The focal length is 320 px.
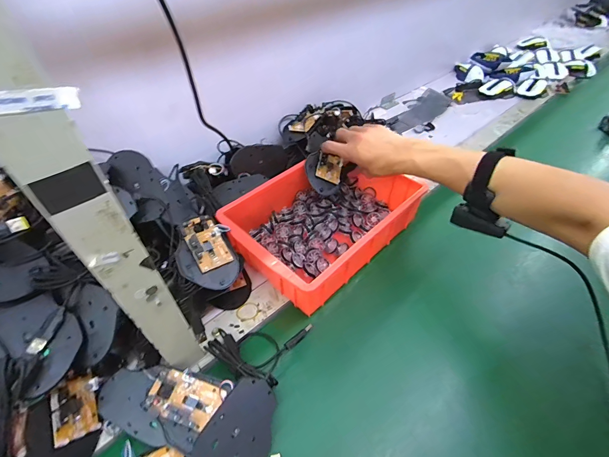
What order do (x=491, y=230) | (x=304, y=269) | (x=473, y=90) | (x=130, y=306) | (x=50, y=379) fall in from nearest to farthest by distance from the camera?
(x=130, y=306)
(x=50, y=379)
(x=491, y=230)
(x=304, y=269)
(x=473, y=90)

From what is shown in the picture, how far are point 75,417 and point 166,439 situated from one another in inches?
3.77

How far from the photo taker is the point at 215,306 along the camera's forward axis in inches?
18.15

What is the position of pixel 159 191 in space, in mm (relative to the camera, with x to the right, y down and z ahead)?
(-192, -49, 424)

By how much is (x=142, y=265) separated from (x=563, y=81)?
3.903 feet

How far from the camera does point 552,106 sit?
3.025 feet

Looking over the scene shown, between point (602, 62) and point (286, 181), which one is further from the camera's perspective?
point (602, 62)

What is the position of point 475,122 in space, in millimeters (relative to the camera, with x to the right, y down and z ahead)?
(418, -259, 782)

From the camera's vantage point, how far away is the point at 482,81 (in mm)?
956

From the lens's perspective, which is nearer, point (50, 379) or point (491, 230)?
point (50, 379)

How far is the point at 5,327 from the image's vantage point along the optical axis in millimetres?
317

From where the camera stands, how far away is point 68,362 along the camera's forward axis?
0.329 metres

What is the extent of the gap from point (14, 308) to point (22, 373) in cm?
7.3

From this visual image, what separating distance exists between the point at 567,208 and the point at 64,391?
544 millimetres

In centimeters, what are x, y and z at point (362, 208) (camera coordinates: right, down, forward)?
(10.6, -3.6, 58.0)

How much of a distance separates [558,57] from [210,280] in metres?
1.281

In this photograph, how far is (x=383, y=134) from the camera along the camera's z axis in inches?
19.25

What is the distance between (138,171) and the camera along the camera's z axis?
0.429 m

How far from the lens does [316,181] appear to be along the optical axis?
548mm

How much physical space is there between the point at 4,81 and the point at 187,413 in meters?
0.334

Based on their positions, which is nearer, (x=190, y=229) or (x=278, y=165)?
(x=190, y=229)

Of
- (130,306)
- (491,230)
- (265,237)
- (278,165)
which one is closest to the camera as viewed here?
(130,306)

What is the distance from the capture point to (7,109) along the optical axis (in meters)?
0.154
